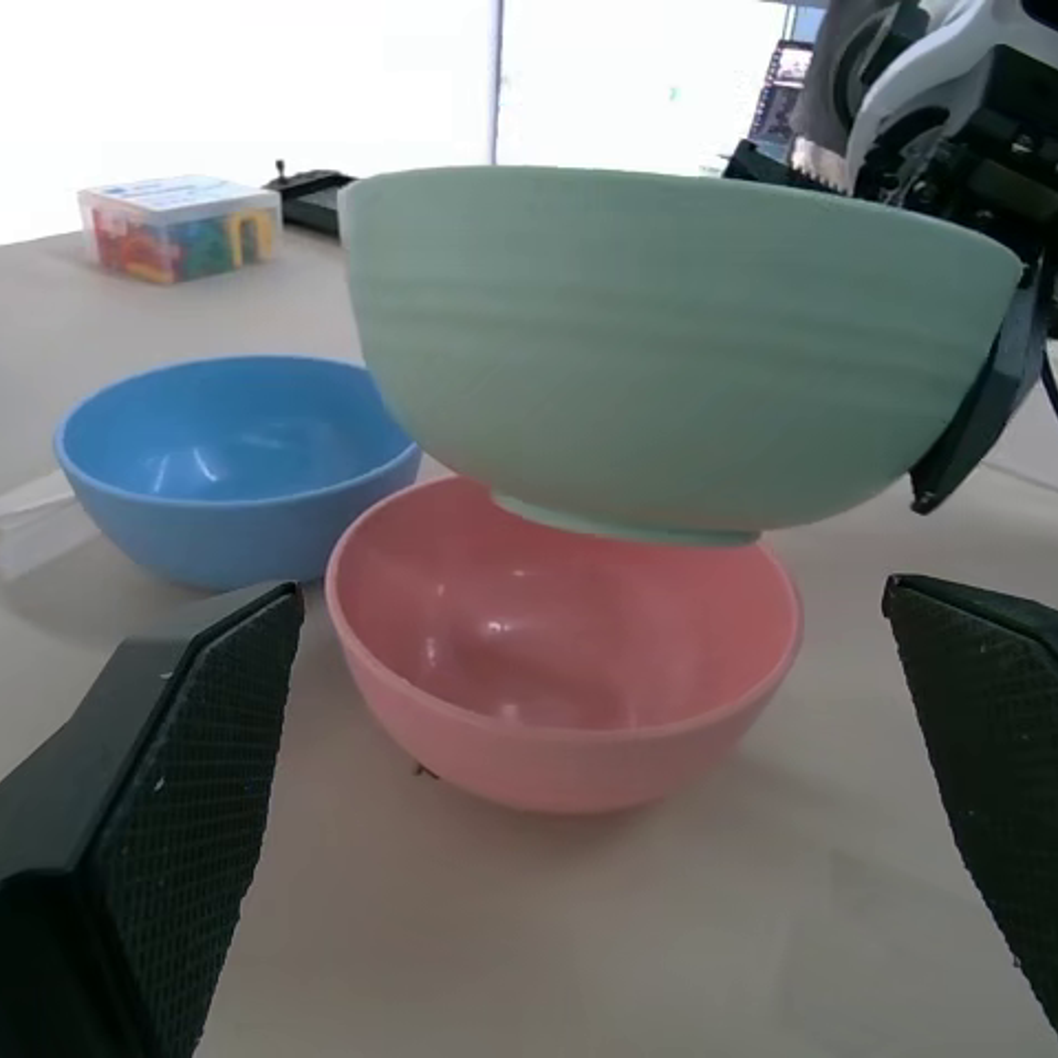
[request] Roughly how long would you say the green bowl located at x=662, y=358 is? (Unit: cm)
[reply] 11.8 cm
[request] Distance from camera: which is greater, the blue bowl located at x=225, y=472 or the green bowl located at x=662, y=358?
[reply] The blue bowl
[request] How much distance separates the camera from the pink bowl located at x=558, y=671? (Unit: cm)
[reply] 28.1 cm
